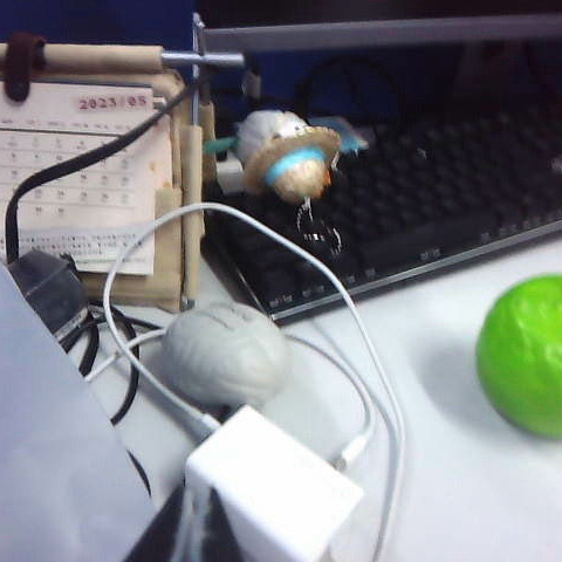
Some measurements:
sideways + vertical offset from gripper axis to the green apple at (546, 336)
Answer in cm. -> You'd move 15.0 centimetres to the right and 6.7 centimetres down.
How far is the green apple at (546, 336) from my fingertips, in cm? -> That's about 22.0 centimetres.
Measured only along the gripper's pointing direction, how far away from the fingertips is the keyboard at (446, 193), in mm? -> I'd say 328 millimetres.
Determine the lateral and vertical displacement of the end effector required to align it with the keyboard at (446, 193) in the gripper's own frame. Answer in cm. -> The sideways and vertical offset from the gripper's axis to the keyboard at (446, 193) is 15.9 centimetres to the right and 6.0 centimetres down.
